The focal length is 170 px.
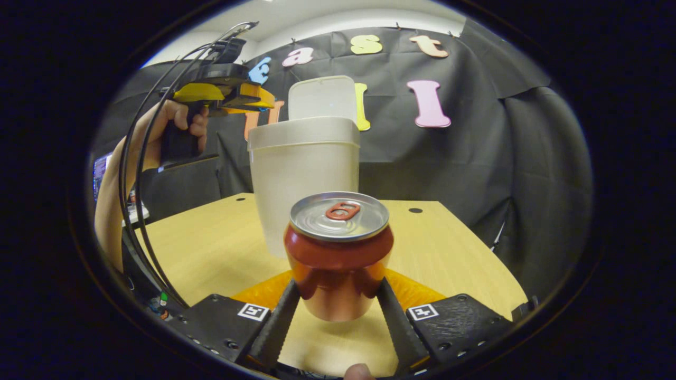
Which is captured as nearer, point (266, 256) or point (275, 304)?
point (275, 304)

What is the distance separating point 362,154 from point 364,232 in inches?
28.58

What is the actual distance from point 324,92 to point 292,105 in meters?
0.104

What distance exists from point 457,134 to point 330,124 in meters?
0.651

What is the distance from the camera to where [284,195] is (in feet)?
0.956

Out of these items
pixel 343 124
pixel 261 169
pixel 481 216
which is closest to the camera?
pixel 343 124

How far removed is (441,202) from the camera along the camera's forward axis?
0.691 m

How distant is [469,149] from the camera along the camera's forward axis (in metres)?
0.566

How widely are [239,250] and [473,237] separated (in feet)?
2.022

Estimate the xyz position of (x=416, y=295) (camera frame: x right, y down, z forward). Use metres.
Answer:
(0.051, 0.076, 0.086)

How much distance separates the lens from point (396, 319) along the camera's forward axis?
2.55 inches

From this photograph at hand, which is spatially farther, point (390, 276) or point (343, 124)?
point (343, 124)

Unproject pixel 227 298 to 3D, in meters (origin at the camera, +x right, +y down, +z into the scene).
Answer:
(-0.067, 0.069, 0.064)

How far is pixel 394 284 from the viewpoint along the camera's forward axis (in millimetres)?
106

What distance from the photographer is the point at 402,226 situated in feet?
1.564

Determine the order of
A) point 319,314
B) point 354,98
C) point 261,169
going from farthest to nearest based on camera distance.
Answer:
point 354,98, point 261,169, point 319,314

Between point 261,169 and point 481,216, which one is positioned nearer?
point 261,169

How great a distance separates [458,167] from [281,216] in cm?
73.8

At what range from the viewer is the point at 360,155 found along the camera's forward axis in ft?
2.491

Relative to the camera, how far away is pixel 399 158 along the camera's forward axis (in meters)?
0.701

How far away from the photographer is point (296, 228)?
82mm

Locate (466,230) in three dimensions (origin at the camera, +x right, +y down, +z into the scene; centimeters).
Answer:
(37.3, 11.6, 39.0)

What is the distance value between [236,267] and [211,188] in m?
1.077
